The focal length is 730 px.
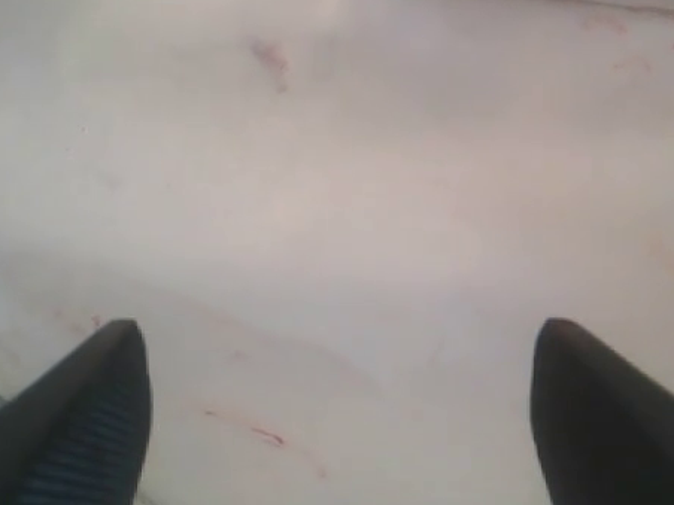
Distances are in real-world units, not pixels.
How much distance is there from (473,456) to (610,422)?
152mm

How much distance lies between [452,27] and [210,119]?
0.099 m

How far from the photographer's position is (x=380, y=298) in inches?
10.06

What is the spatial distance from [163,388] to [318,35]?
14.3 centimetres

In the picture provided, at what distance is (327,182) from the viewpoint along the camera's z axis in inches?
10.64

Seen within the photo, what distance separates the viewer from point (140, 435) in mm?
119

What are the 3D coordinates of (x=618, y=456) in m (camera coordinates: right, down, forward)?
(0.034, 0.025, 0.093)

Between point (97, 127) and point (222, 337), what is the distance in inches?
4.06

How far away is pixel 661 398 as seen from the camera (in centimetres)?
9.2

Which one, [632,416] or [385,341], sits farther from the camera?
[385,341]

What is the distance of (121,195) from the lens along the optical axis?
28.6 cm

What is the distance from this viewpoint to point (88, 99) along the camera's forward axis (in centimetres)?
29.9

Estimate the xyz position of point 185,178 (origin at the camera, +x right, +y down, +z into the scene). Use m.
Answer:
(-0.058, -0.029, 0.282)

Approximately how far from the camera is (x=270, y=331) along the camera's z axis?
262 millimetres

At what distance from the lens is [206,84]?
0.287 m

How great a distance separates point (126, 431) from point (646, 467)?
70mm

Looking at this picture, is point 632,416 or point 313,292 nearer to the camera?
point 632,416

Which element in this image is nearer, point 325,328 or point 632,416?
point 632,416

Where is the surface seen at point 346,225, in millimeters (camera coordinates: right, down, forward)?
(3, -10, 264)

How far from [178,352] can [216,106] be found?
0.095 m

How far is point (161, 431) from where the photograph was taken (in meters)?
0.266
